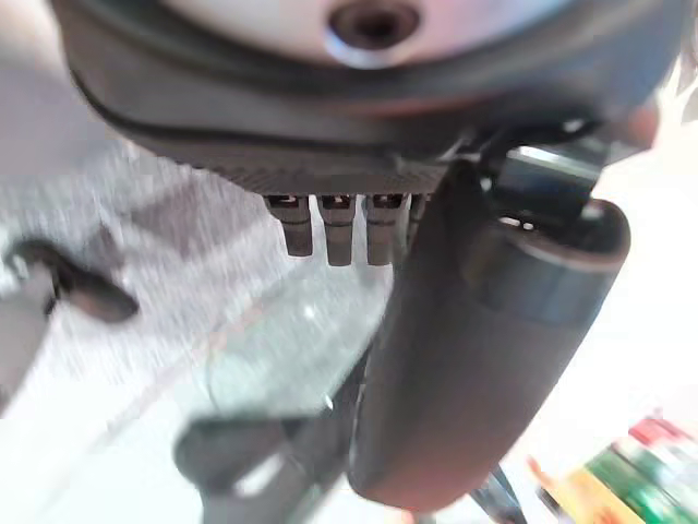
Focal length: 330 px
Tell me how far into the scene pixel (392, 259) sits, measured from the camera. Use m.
0.172 m.
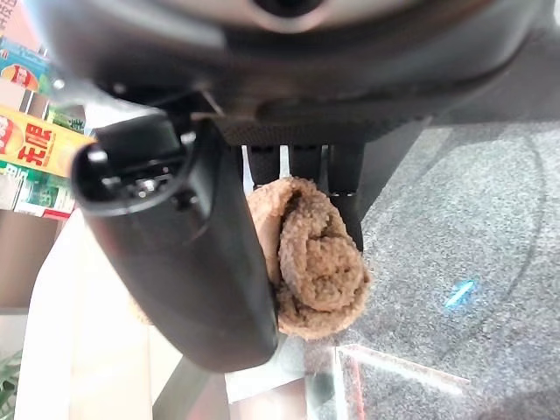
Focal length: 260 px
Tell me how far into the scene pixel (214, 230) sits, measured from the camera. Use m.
0.066 m.
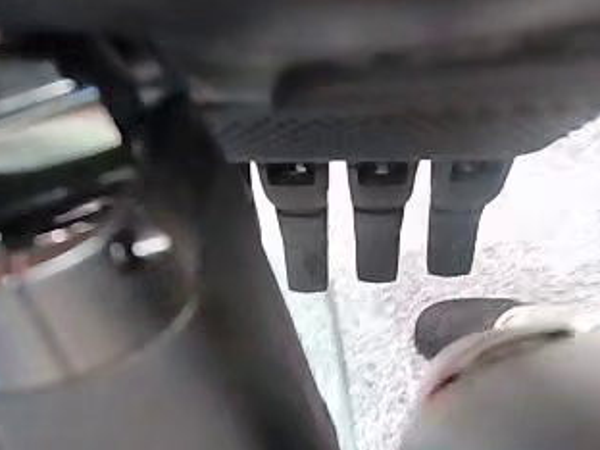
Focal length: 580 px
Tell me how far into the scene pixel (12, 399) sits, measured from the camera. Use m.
0.064 m.
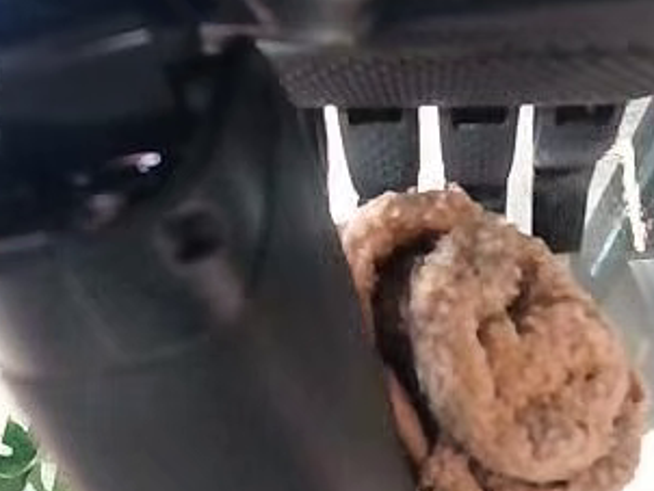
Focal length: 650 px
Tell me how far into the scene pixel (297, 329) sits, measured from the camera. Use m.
0.077 m.
